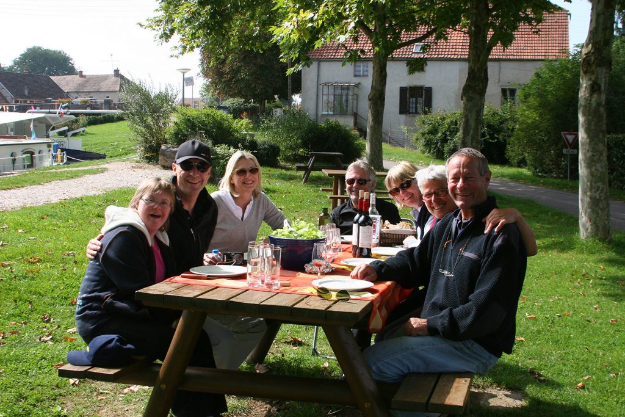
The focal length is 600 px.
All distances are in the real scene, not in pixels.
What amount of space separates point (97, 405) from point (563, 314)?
497 cm

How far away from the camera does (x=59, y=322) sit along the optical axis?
564 cm

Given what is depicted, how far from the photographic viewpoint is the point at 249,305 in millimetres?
2852

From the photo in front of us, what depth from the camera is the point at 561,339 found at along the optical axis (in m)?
5.80

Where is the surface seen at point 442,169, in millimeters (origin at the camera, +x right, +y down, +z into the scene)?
(968, -290, 4445)

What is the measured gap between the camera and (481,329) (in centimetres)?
316

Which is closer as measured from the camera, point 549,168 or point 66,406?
point 66,406

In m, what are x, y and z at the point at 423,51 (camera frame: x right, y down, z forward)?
(3.41, -4.80, 18.31)

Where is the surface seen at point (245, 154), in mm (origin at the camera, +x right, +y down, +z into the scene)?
(-564, -459, 5051)

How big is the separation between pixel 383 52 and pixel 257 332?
11786 millimetres

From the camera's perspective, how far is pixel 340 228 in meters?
6.12

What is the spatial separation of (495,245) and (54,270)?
5.64 m

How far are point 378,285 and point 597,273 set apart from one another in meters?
6.31

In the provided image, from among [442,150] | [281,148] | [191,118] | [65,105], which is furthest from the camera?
[65,105]

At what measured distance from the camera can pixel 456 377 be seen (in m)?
3.17

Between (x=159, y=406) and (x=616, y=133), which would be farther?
(x=616, y=133)

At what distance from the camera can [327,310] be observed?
2795 millimetres

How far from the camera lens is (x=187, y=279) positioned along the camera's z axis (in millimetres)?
3434

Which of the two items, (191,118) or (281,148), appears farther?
(281,148)

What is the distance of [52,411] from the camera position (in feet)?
12.7

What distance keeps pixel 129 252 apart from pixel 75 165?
20.1 metres

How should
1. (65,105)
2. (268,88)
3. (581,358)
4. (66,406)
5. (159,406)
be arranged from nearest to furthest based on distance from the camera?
(159,406) < (66,406) < (581,358) < (268,88) < (65,105)

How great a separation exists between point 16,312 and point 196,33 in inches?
505
